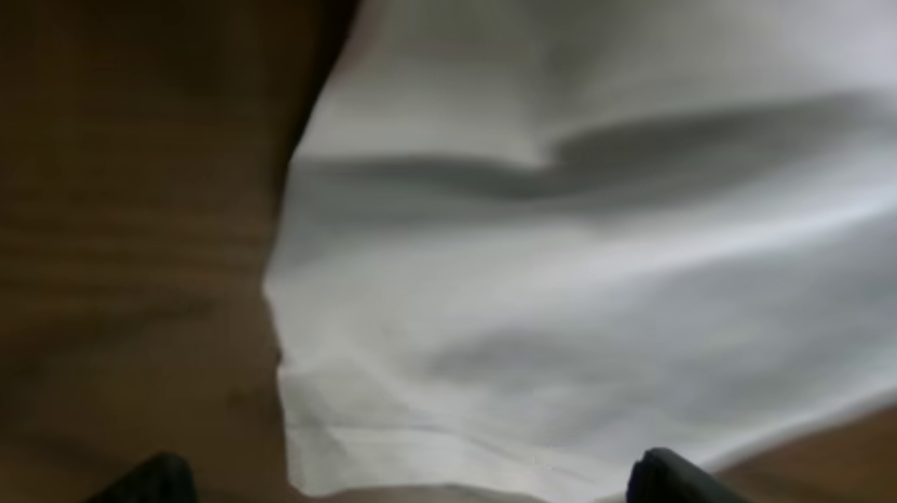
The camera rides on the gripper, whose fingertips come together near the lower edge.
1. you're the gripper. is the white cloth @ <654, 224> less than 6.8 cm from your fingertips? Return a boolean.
false
